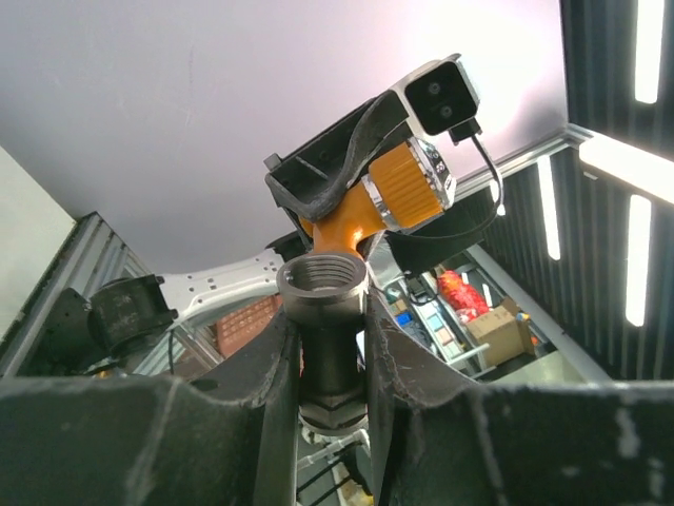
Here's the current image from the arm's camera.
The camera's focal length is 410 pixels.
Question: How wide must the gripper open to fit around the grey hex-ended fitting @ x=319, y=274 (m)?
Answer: 0.024

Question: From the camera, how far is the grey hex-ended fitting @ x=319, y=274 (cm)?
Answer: 12.9

